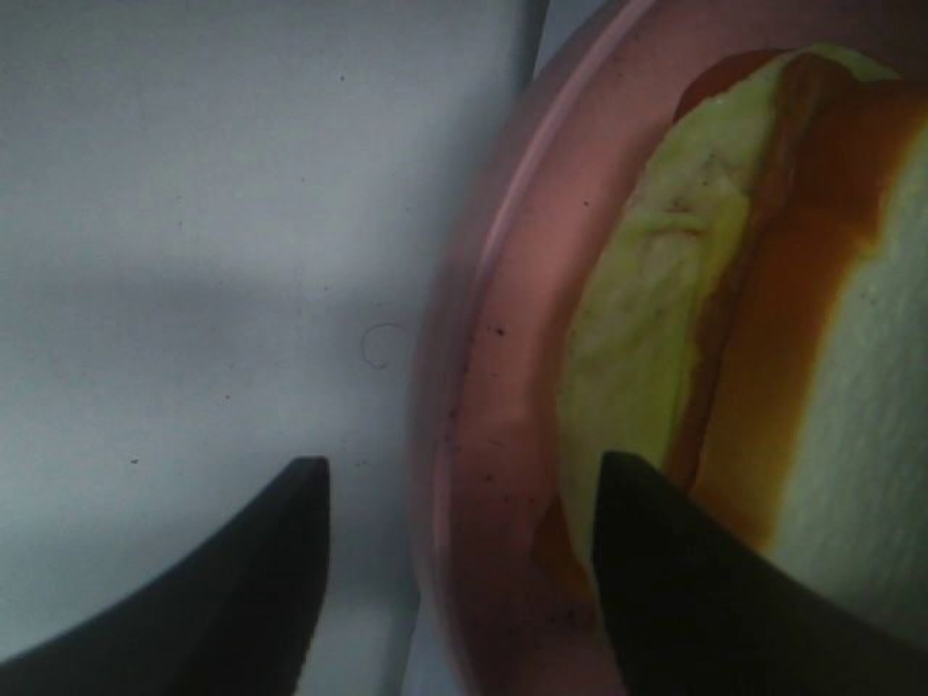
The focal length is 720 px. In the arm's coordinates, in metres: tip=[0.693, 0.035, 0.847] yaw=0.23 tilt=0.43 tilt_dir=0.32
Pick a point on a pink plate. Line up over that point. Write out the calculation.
Pink plate: pixel (582, 134)
Going straight down, the gripper lands at: (315, 333)
Offset right in the image ≈ 0.046 m
Offset up in the image ≈ 0.057 m
Image right, in the arm's axes = (cos(yaw), sin(yaw)) = (cos(0.23), sin(0.23)) = (0.974, 0.228)
Image up, in the arm's axes = (-sin(yaw), cos(yaw)) = (-0.228, 0.974)
Move = offset right * image right + offset up * image up = 0.046 * (0.974, 0.228) + 0.057 * (-0.228, 0.974) = (0.032, 0.066) m
New position = tip + move = (0.693, 0.035) + (0.032, 0.066) = (0.725, 0.101) m
Length of the move = sqrt(0.032^2 + 0.066^2) = 0.073 m
Already lined up (within 0.02 m)? 0.073 >= 0.02, so no
